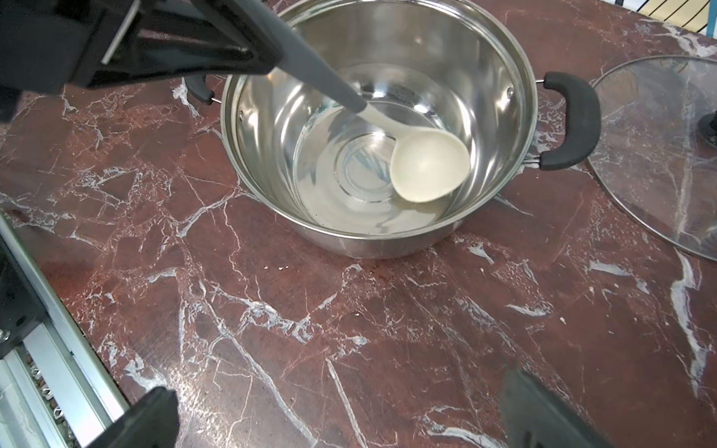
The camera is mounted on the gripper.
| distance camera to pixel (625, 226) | 350 mm |
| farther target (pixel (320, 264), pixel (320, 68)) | pixel (320, 264) |
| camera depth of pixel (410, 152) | 339 mm |
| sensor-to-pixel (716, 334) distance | 313 mm |
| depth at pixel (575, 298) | 328 mm |
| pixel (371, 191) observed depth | 377 mm |
